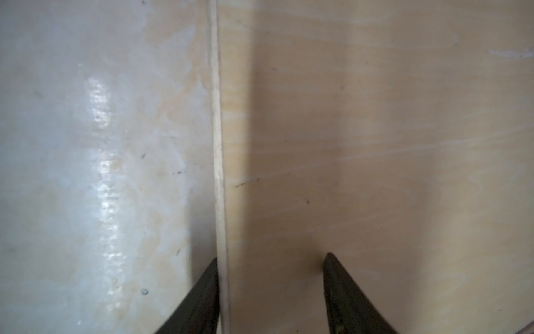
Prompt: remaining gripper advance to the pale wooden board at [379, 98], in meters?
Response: 0.039 m.

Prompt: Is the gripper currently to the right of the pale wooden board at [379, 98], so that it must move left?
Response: No.

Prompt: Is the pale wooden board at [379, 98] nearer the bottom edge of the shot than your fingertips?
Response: No.

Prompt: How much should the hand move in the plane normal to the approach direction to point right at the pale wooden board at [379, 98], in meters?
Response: Right by 0.056 m, up by 0.073 m.

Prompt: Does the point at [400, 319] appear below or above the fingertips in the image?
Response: Below.

